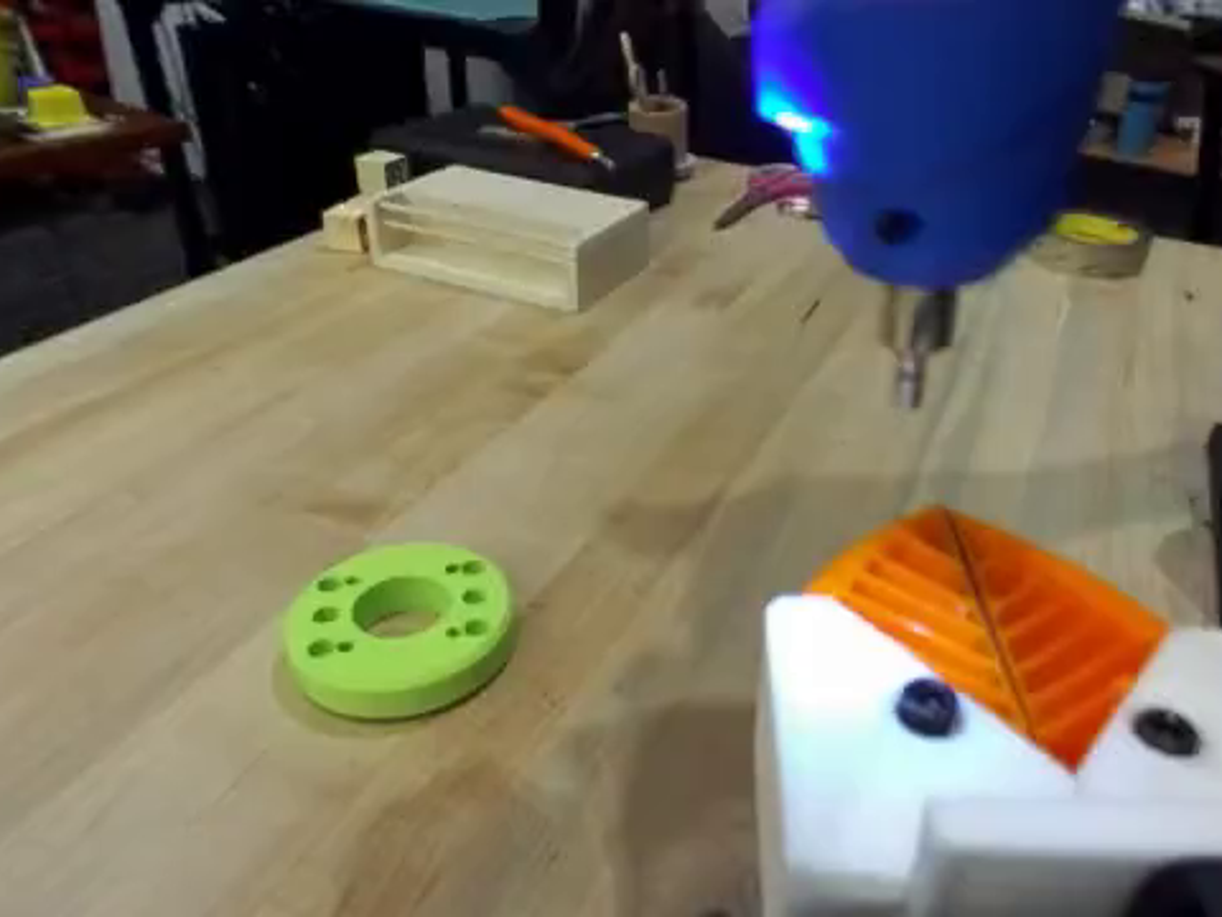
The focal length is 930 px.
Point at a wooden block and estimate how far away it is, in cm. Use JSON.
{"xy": [540, 243], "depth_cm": 66.6}
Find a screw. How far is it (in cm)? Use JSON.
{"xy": [930, 722], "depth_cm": 11.7}
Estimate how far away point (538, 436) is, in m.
0.527
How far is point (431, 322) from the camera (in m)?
0.644
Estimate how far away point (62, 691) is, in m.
0.355
